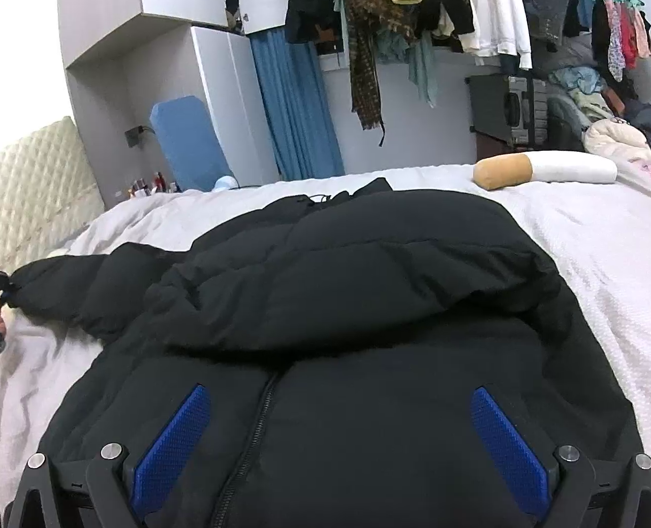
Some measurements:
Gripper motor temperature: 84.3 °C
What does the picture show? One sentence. A black puffer jacket is spread out on a bed with a white cover, with gripper fingers with blue pads at the bottom of the view.
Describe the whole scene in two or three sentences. A black padded jacket lies on a white-covered bed in a bedroom, with a gripper's blue-padded fingers in the foreground. Behind it are a cushion shaped like a cigarette, hanging clothes, a suitcase and a pile of fabrics. On the left are a quilted cream headboard and pale cabinets, with a blue curtain beside them.
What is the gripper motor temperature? The gripper motor temperature is 84.3 °C.
Figure out whether point (132, 324) or the large black puffer jacket near (366, 341) is nearer the camera. The large black puffer jacket near (366, 341)
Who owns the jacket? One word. Unknown
Between the bolster pillow near (543, 170) and point (242, 45), how much farther out is the latter? 87.8 centimeters
